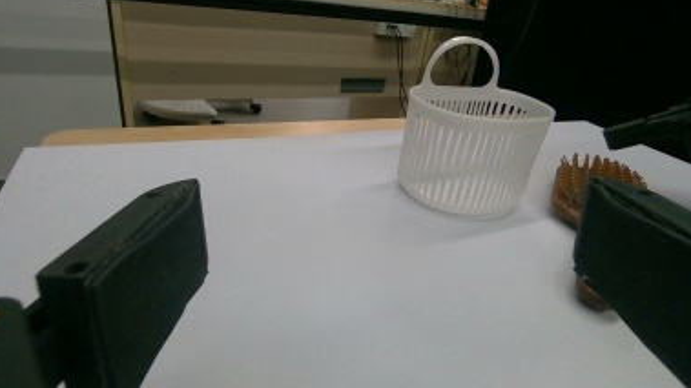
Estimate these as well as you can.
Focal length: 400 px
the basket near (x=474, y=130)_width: 11.8 cm
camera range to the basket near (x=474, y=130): 30.6 cm
